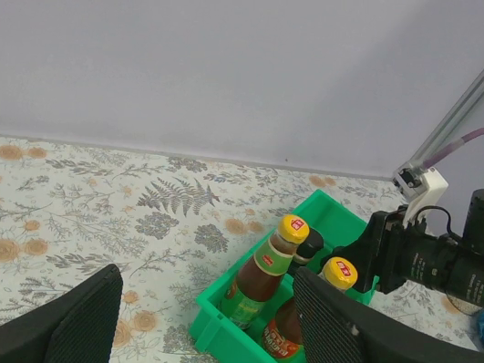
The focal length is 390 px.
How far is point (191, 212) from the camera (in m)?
0.668
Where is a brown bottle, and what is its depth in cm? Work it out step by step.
Location: (262, 273)
Edge pixels: (250, 258), (280, 280)
Apparent size = √((280 − 250)² + (280 − 258)²) = 37 px
True size ≈ 4.3 cm
Depth = focal length × true size ÷ apparent size = 390 × 4.3 ÷ 37 = 45.3 cm
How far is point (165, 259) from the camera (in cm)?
57.8
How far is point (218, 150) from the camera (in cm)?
81.2
